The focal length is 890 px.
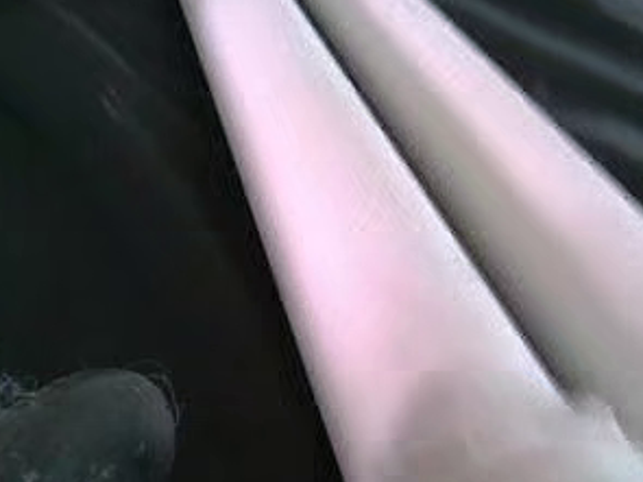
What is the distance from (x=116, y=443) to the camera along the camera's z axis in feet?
0.275

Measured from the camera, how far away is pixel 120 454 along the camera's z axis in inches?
3.33

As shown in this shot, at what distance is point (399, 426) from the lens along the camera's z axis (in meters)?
0.125

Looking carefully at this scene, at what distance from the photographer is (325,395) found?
0.145 meters

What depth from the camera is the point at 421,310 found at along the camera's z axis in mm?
145

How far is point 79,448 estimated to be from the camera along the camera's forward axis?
7.8 cm

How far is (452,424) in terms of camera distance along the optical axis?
0.120m

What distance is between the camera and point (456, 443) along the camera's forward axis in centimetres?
11.7
